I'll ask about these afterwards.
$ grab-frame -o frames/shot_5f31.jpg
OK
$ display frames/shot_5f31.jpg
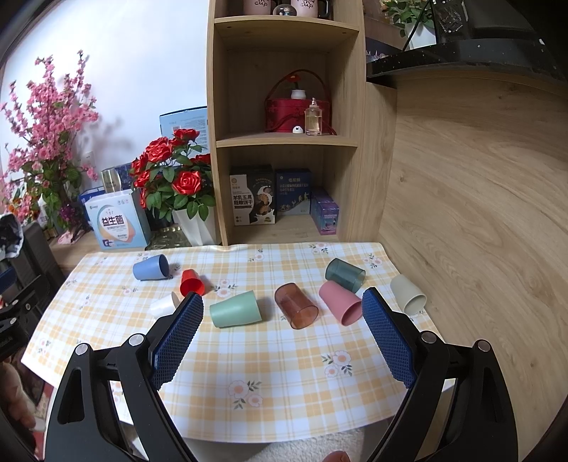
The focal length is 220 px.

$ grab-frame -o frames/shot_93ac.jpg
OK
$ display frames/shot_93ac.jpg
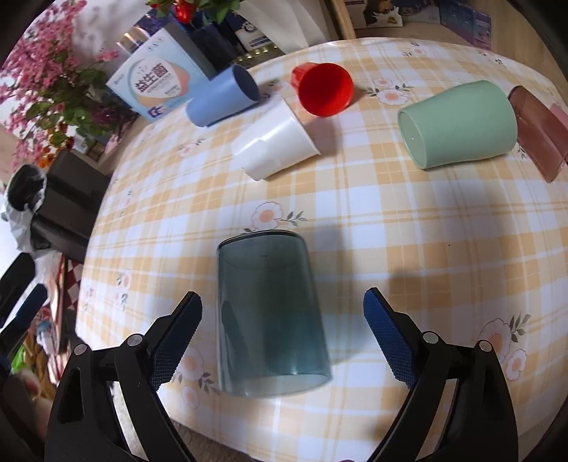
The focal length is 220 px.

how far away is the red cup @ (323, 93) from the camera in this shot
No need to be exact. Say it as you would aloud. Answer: Twenty-two centimetres
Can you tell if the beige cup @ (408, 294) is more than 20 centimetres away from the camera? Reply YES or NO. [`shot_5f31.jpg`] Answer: YES
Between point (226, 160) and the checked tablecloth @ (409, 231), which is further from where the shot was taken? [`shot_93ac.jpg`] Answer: Point (226, 160)
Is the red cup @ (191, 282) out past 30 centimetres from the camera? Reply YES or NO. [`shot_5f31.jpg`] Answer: YES
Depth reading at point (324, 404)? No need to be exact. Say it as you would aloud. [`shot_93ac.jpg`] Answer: Twelve centimetres
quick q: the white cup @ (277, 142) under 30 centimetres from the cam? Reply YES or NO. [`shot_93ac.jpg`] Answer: YES
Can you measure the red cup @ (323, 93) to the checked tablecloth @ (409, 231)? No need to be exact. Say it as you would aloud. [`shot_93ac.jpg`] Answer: Nineteen centimetres
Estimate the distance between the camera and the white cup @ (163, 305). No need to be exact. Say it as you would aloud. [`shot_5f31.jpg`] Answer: Forty-four centimetres
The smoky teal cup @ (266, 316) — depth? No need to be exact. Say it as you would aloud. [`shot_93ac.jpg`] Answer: Ten centimetres
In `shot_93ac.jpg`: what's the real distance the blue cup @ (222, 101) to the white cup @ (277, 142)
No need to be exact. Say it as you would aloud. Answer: Sixteen centimetres
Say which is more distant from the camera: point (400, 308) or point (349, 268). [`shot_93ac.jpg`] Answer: Point (349, 268)
